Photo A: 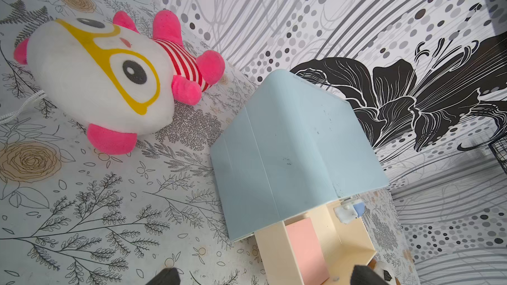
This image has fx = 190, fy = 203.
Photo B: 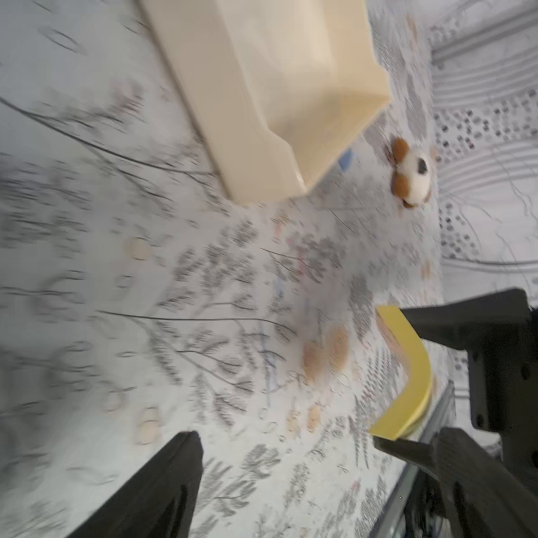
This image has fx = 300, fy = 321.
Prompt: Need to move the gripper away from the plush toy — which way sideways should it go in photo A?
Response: right

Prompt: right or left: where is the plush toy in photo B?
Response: right

